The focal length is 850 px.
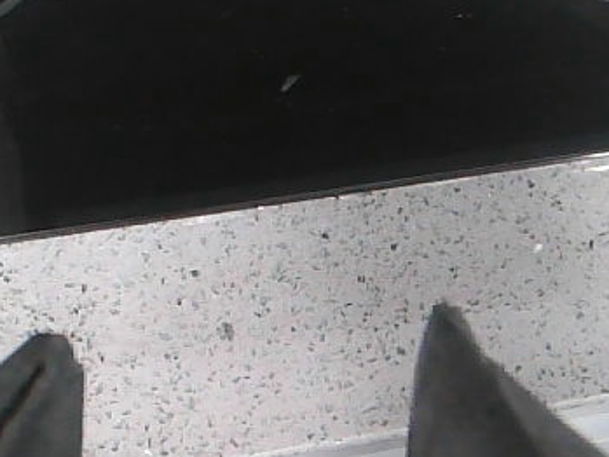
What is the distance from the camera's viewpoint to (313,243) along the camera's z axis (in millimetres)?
299

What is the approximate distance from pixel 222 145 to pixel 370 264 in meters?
0.068

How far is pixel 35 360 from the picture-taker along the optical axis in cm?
10.5

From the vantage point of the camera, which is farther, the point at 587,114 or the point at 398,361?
the point at 587,114

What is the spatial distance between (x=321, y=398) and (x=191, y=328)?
0.049m

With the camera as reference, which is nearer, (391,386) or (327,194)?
(391,386)

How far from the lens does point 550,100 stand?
1.060ft

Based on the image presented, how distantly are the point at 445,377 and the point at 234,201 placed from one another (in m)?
0.190

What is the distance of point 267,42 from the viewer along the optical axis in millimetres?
323

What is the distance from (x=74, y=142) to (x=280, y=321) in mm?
98

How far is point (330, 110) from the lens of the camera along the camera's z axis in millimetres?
314

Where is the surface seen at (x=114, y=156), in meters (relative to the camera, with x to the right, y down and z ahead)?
(-0.068, -0.026, 0.301)

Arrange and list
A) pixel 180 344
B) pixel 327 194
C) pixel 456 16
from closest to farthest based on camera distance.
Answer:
pixel 180 344 < pixel 327 194 < pixel 456 16

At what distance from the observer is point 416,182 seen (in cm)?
31.0

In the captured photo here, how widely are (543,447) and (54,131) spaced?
24.9 cm

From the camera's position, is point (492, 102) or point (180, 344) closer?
point (180, 344)

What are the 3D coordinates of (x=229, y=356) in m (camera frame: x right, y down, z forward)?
(-0.025, 0.042, 0.283)

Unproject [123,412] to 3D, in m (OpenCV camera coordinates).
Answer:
(-0.058, 0.059, 0.273)

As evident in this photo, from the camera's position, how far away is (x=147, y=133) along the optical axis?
306 millimetres

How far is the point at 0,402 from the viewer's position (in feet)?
0.308

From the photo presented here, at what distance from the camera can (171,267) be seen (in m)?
0.292

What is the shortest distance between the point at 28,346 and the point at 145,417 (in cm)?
17.1

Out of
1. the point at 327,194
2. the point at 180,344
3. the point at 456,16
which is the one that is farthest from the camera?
the point at 456,16
